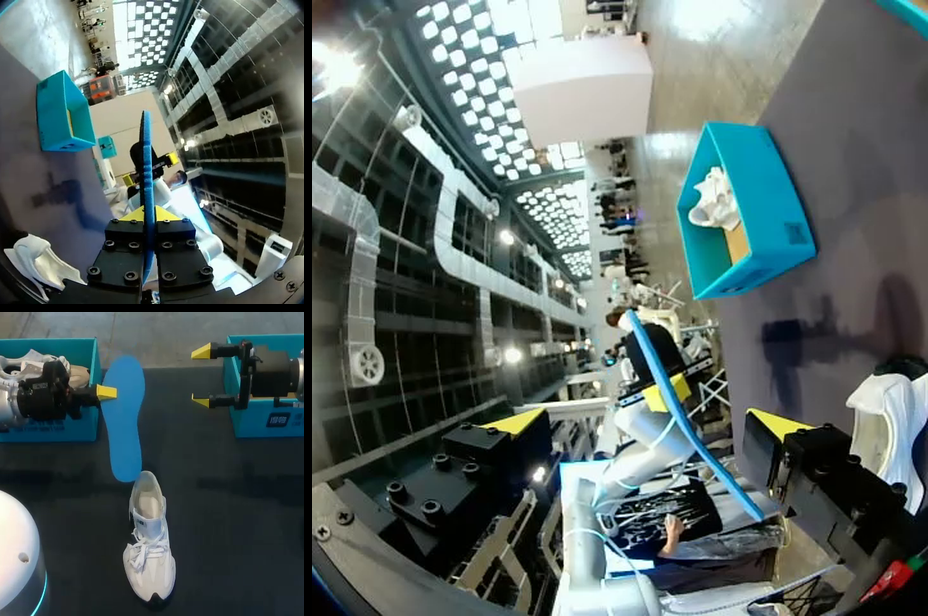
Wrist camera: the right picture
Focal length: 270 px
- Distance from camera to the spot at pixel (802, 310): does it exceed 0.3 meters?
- Yes
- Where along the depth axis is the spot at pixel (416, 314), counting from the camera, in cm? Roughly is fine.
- Somewhere near 407 centimeters.
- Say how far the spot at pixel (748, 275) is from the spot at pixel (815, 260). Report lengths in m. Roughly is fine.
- ~0.14 meters
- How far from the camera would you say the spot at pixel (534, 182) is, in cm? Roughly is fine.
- Looks like 693 centimeters.
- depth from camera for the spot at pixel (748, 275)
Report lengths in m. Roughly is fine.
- Estimated at 0.49 meters.
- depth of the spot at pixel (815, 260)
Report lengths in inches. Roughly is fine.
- Roughly 15 inches.
